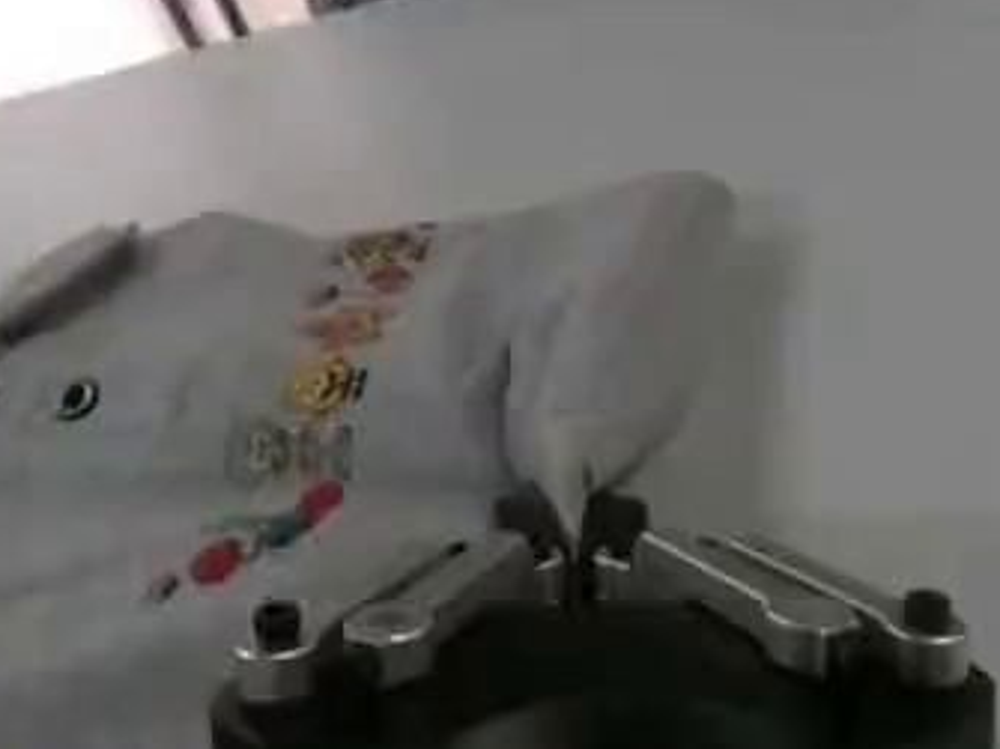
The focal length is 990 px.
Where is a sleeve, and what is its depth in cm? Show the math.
Position in the image: (625, 246)
Opposite edges: (512, 338), (702, 353)
Apparent span = √((702 − 512)² + (353 − 338)²) = 191 px
Real span ≈ 4.8 cm
Depth = focal length × real span / apparent span = 990 × 4.8 / 191 = 24.9 cm
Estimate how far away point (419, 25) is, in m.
0.536
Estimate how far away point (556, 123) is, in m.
0.388
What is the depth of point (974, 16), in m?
0.350
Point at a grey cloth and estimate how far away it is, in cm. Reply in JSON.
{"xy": [240, 404], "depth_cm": 28.5}
